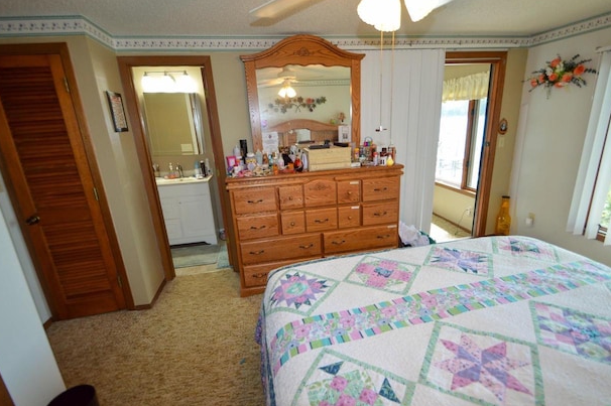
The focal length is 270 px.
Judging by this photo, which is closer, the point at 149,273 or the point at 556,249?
the point at 556,249

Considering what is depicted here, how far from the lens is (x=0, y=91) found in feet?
6.38

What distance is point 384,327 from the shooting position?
3.62ft

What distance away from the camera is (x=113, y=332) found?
221 cm

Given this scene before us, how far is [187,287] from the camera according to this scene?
2.83 metres

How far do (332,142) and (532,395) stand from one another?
2.40 metres

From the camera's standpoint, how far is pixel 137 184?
8.29ft

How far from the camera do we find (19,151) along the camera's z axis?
6.69 ft

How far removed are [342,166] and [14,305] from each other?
7.31 feet

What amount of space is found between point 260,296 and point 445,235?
2690mm

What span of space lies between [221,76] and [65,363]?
256 cm

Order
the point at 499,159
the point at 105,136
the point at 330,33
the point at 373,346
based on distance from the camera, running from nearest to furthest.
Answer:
the point at 373,346
the point at 105,136
the point at 330,33
the point at 499,159

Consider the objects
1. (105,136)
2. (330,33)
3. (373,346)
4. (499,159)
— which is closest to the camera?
(373,346)

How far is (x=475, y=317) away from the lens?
1.13 metres

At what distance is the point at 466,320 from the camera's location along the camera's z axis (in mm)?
1118

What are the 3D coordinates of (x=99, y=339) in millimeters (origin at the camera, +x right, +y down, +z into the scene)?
(-1612, 1066, 2157)

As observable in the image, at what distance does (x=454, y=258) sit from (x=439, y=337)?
71cm

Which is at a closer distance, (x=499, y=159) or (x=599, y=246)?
(x=599, y=246)

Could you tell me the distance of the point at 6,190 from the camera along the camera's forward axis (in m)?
2.07

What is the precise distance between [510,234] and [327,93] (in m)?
2.77

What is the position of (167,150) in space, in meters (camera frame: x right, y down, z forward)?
(-1.90, -0.72, 3.82)

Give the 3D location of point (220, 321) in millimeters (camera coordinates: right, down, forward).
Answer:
(-708, 991, 2281)

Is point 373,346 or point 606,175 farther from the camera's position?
point 606,175
